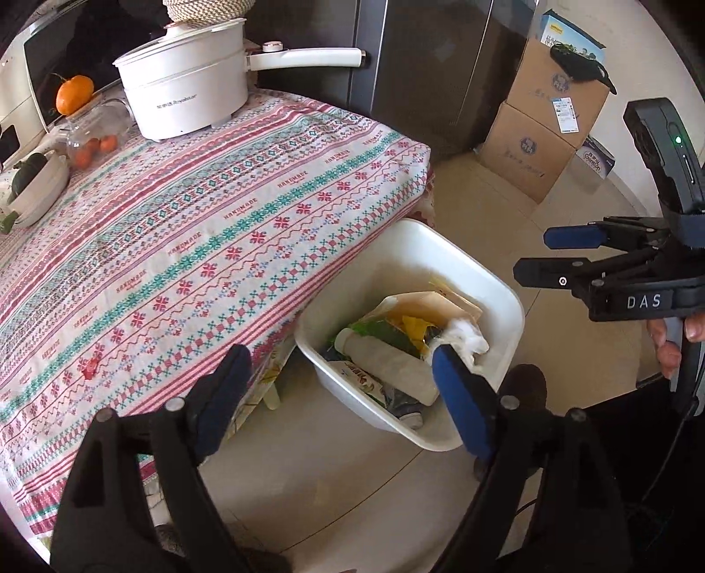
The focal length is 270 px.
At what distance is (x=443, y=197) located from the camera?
78.4 centimetres

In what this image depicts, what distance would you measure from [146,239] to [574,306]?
40.54 inches

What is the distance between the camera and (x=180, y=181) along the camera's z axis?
29.4cm

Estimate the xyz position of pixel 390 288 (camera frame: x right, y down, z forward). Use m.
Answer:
(0.080, 0.016, 0.439)

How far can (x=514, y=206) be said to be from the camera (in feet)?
2.70

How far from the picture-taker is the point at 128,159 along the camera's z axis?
32.6 cm

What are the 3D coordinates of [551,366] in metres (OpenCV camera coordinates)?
(0.540, 0.226, 0.515)

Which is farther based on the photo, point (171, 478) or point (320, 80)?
point (320, 80)

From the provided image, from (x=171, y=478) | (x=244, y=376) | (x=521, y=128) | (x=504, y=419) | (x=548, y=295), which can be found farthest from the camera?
(x=521, y=128)

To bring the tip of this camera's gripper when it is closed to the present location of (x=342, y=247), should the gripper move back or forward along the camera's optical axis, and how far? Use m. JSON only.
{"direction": "forward", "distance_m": 0.117}

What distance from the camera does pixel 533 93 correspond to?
1.930 feet

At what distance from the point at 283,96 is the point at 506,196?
0.84 meters

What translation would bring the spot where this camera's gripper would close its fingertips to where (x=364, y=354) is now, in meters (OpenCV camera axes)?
(0.032, 0.071, 0.236)

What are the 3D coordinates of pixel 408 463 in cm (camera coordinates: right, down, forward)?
(12.5, 34.6, 40.9)

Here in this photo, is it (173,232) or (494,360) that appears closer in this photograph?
(173,232)

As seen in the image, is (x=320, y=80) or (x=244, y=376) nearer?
(x=244, y=376)

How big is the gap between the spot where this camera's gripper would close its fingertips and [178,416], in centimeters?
8.3

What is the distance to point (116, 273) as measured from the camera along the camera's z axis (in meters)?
0.22

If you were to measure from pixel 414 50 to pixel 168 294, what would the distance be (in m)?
0.59

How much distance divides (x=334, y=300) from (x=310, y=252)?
106mm

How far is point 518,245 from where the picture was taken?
0.72 meters

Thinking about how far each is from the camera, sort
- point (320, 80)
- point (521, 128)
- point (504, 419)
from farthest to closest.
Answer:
point (521, 128), point (320, 80), point (504, 419)

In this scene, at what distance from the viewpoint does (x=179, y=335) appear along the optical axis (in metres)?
0.20

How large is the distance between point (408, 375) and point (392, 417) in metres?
0.12

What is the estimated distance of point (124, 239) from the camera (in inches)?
9.50

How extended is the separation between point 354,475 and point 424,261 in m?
0.39

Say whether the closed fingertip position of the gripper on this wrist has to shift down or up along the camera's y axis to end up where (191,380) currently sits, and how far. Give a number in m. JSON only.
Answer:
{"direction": "down", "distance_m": 0.045}
